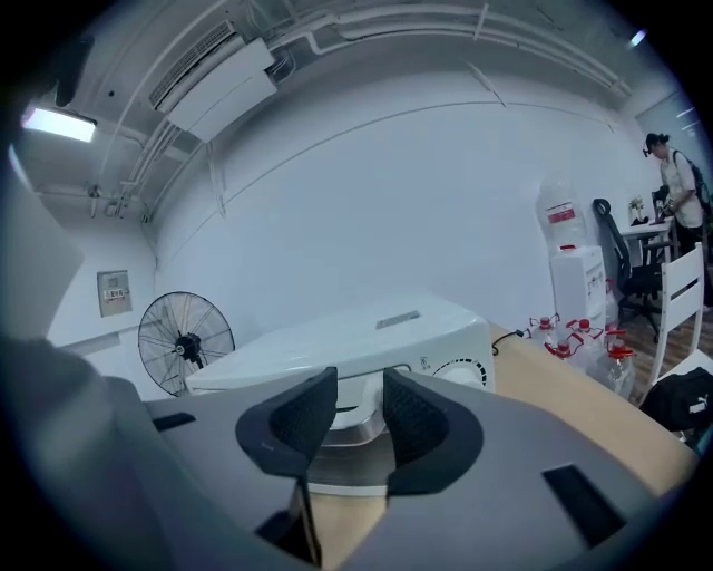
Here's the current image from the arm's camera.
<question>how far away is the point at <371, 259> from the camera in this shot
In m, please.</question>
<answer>0.993 m</answer>
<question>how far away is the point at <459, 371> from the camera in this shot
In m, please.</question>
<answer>0.111 m</answer>
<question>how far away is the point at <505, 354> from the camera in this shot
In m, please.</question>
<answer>0.383 m</answer>
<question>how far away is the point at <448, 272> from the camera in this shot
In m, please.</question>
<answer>0.925 m</answer>
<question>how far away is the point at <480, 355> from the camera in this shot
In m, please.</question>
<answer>0.110 m</answer>
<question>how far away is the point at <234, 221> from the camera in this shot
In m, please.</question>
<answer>1.176 m</answer>
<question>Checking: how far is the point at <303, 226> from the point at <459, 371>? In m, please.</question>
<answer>1.151 m</answer>
